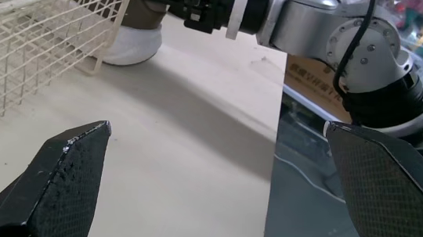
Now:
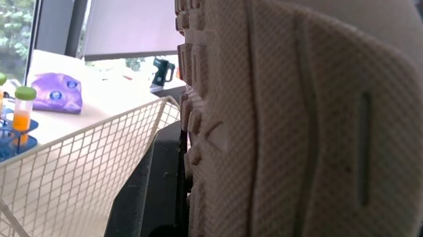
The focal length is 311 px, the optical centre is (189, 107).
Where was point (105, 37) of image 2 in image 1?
out of view
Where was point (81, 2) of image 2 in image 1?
out of view
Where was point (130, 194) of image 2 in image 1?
on the gripper
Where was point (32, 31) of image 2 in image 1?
out of view
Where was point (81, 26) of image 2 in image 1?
out of view
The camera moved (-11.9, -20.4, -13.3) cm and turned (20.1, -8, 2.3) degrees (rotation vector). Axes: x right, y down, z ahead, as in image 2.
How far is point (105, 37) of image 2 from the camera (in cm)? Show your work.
Same point in image 1: out of view, so can't triangulate
Depth ≈ 97.2 cm
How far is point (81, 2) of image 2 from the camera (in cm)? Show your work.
Same point in image 1: out of view, so can't triangulate
Depth ≈ 82.1 cm
